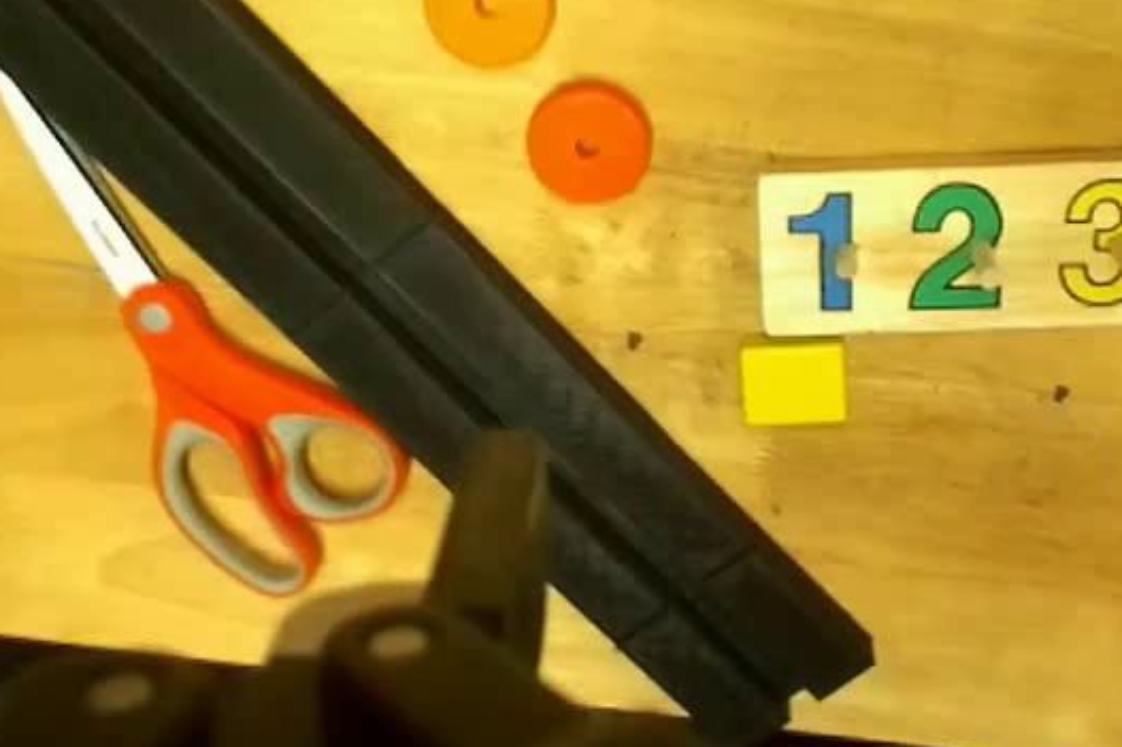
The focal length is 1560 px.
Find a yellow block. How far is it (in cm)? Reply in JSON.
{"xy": [795, 382], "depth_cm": 49.4}
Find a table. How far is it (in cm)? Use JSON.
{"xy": [1012, 41], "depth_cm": 45.3}
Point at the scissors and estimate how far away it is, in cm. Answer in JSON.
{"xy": [243, 424], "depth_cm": 50.4}
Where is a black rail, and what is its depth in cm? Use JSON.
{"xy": [203, 81], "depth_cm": 45.5}
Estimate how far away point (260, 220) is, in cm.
47.0
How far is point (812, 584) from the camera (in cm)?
52.9
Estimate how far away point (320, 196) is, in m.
0.47
